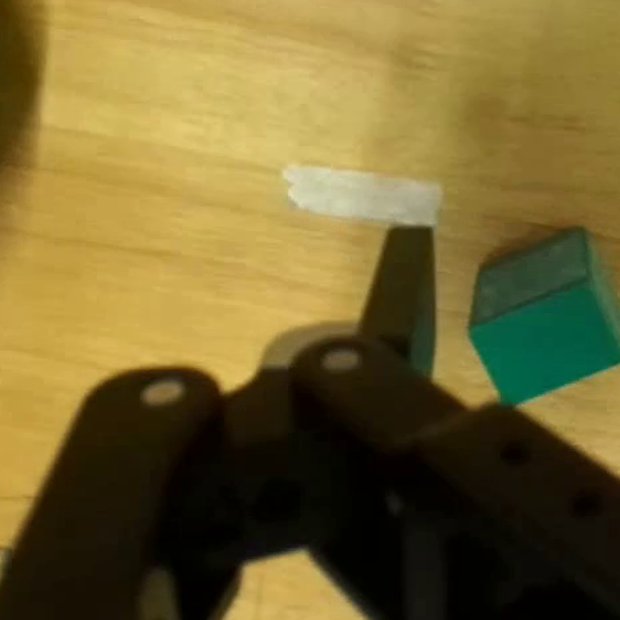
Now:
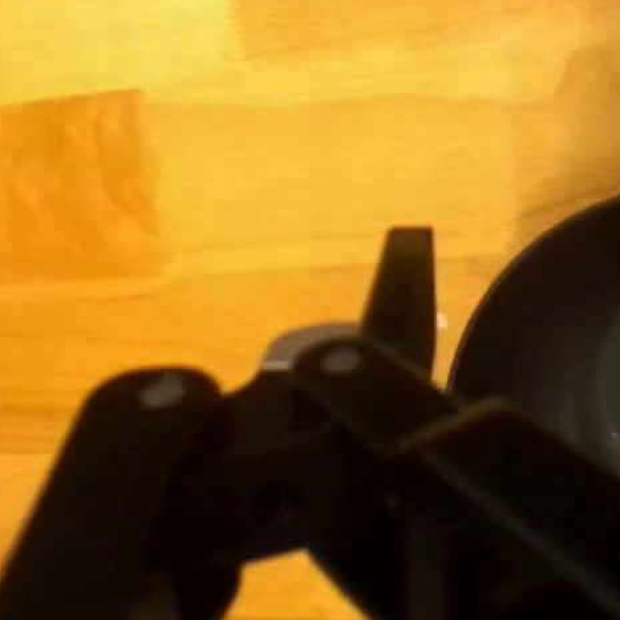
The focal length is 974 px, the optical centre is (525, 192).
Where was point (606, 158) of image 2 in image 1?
out of view
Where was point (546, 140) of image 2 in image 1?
out of view
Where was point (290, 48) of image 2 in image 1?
out of view
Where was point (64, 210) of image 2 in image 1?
out of view
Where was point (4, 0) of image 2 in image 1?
out of view
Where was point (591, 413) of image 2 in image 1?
out of view
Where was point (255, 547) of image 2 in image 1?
on the gripper
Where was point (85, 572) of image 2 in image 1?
on the gripper
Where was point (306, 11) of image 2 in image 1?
out of view
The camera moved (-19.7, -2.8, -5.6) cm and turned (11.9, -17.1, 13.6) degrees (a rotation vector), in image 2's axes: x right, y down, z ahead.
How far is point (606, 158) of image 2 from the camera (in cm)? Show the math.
Match in image 1: out of view, so can't triangulate
Depth by eye: about 35.2 cm
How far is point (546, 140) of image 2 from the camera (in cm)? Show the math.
Match in image 1: out of view, so can't triangulate
Depth by eye: about 35.7 cm
